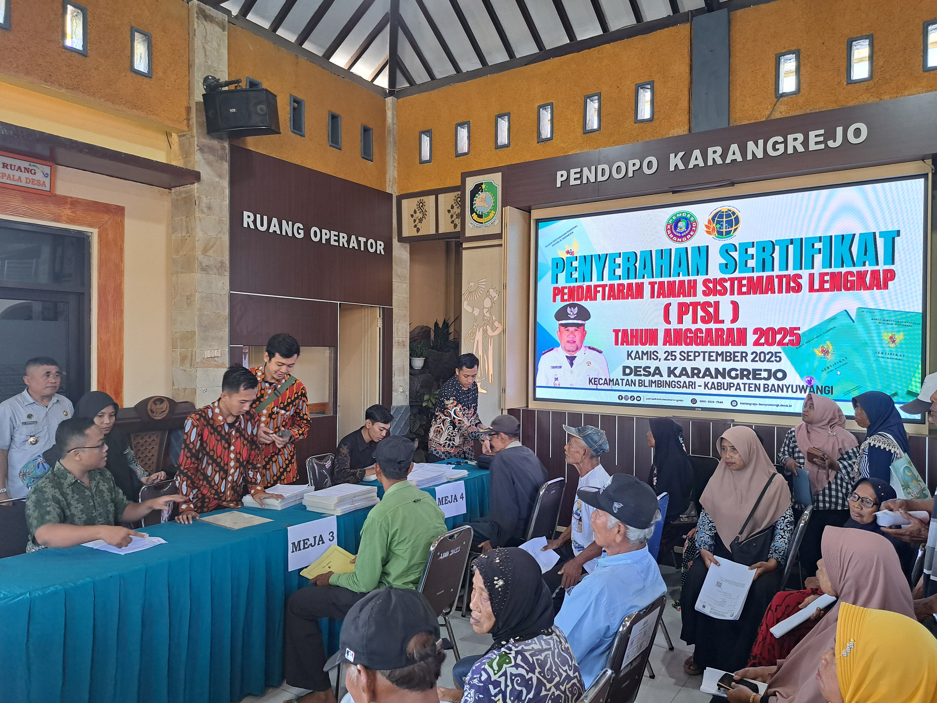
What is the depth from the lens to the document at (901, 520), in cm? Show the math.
Edge pixels: (876, 518), (929, 520)
True span across the view ≈ 21.0 cm
Span in the image = √((929 − 876)² + (520 − 518)²) = 53 px
Focal length ≈ 650 px
Distance = focal length × true span ÷ span in the image = 650 × 21.0 ÷ 53 = 257.5 cm
